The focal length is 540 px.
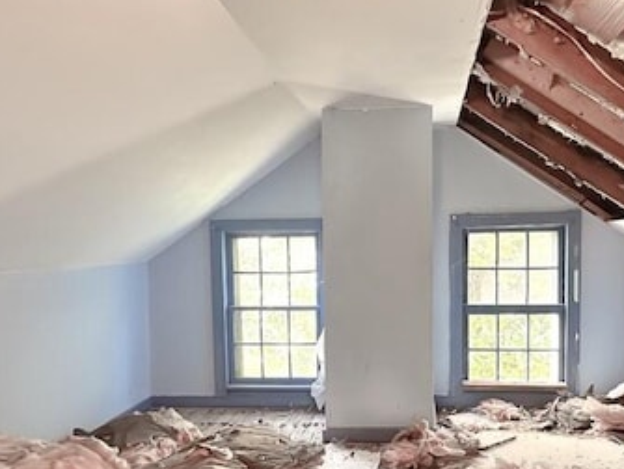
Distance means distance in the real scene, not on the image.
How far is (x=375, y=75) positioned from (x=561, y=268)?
2.34 m

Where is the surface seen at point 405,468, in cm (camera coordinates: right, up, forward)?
(53, -131, 288)

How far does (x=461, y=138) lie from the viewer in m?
4.20

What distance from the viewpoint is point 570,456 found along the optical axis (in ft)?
9.37

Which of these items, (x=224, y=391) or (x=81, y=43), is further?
(x=224, y=391)

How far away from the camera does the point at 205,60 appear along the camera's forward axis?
2.27m

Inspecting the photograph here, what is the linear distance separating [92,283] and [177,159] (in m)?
1.36

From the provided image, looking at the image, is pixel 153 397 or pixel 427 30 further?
pixel 153 397

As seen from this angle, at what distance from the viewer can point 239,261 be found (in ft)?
14.9

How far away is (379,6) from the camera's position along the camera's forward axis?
76.7 inches

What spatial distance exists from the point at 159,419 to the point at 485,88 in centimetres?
297

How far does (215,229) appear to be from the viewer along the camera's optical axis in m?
4.48

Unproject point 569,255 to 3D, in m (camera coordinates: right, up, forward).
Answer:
(2.02, -0.17, 4.00)

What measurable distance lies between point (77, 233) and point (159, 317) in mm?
1591

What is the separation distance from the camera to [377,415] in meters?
3.32

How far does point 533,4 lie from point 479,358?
289cm

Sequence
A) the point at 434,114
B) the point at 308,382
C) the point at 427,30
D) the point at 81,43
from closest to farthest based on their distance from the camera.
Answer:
1. the point at 81,43
2. the point at 427,30
3. the point at 434,114
4. the point at 308,382

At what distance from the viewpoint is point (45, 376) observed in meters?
3.34

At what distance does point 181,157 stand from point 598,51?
2.05 meters

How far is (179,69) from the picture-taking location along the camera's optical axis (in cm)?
221

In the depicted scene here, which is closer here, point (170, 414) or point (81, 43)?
point (81, 43)

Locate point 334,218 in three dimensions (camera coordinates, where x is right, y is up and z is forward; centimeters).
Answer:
(16, 9, 341)

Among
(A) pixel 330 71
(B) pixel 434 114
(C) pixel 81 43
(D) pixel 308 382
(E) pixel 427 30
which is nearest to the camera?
(C) pixel 81 43
